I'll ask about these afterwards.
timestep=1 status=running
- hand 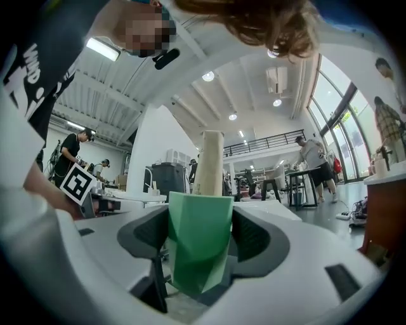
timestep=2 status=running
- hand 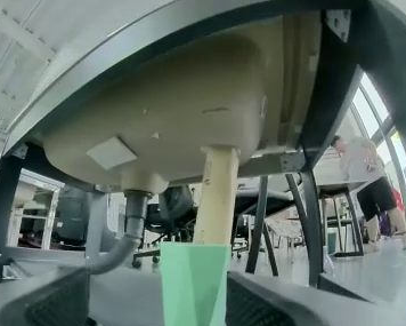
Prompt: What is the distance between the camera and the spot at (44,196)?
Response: 0.69 m

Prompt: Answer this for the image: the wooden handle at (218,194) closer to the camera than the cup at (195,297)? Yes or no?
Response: no

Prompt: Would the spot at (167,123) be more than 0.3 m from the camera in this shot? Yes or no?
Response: no

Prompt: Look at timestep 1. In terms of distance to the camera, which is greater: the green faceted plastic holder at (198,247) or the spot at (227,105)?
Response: the spot at (227,105)

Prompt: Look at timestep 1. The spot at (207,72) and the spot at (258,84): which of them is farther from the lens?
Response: the spot at (258,84)

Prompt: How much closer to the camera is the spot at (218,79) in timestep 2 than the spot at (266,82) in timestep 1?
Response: 3.04 m

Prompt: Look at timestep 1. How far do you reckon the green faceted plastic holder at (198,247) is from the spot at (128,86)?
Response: 2.81 m

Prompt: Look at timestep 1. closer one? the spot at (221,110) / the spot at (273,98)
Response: the spot at (273,98)

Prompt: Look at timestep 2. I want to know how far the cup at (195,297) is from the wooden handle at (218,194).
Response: 0.10 m

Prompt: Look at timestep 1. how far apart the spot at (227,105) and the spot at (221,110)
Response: 0.47 m

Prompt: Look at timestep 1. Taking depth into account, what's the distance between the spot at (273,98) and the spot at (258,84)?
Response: 1.20 m

